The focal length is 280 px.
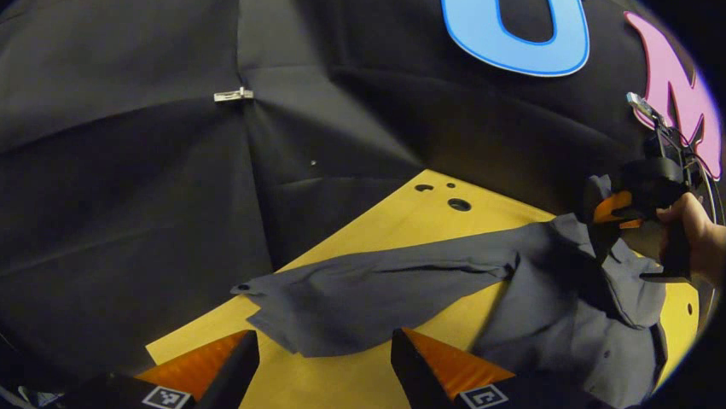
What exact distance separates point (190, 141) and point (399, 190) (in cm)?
50.4

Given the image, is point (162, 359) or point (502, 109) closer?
point (162, 359)

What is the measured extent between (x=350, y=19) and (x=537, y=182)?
61.6 cm

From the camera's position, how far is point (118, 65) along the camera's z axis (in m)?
0.31

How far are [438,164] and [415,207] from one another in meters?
0.21

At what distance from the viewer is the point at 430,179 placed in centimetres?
70.4

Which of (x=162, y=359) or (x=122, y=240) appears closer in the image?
(x=162, y=359)

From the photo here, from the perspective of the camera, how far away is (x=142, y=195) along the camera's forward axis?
45.3 centimetres

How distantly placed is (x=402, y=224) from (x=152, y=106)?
58.9 centimetres

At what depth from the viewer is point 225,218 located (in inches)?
25.13

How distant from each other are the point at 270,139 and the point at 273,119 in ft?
0.19

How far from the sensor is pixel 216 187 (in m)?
0.60

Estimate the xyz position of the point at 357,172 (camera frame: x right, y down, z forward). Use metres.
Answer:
(-0.015, -0.102, 0.754)

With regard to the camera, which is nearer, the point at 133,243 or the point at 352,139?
the point at 133,243

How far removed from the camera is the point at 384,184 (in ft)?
2.53

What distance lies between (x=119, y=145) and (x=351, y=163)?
0.58 meters

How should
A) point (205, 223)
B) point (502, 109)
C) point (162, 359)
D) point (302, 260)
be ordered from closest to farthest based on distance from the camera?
1. point (162, 359)
2. point (302, 260)
3. point (502, 109)
4. point (205, 223)

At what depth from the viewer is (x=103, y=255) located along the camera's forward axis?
1.297ft

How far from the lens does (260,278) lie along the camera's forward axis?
342mm

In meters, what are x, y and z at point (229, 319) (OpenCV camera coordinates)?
(-0.161, 0.163, 0.281)

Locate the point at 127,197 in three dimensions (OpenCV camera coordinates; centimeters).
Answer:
(-50.0, -2.3, 42.6)

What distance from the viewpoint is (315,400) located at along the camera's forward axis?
201 millimetres

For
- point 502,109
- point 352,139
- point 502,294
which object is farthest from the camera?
point 352,139
